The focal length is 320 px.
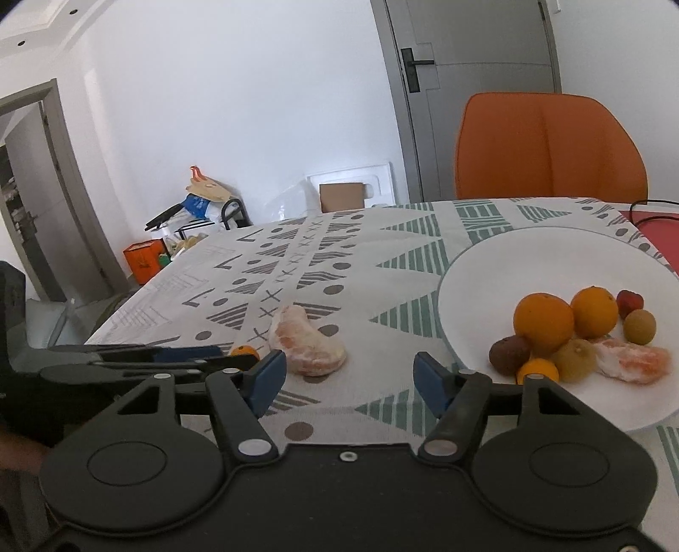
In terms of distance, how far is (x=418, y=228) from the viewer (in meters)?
0.371

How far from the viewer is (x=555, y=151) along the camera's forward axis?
0.555m

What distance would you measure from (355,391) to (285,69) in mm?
1697

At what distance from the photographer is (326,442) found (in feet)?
0.559

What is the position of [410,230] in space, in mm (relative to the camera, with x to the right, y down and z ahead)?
(73, -61, 370)

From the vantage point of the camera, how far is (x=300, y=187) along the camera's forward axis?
157.8cm

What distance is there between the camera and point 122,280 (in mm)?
2215

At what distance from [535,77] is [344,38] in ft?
3.181

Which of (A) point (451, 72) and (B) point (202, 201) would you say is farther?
(B) point (202, 201)

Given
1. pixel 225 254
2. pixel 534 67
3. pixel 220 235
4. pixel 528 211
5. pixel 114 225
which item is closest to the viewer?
pixel 528 211

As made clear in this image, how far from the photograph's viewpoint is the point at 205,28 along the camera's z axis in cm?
125.2

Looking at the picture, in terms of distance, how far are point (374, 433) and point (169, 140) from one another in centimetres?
218.7

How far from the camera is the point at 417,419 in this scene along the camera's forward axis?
0.169 meters

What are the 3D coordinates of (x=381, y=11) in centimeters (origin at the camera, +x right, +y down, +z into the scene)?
(15.5, -129.6, 110.6)

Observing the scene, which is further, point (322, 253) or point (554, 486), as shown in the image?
point (322, 253)

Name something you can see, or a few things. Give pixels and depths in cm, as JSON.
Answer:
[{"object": "large orange", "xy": [543, 321], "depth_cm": 16.4}, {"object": "white plate", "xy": [530, 259], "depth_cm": 23.7}]

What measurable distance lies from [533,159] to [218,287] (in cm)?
65.4

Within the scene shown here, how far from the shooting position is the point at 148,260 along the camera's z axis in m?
2.072
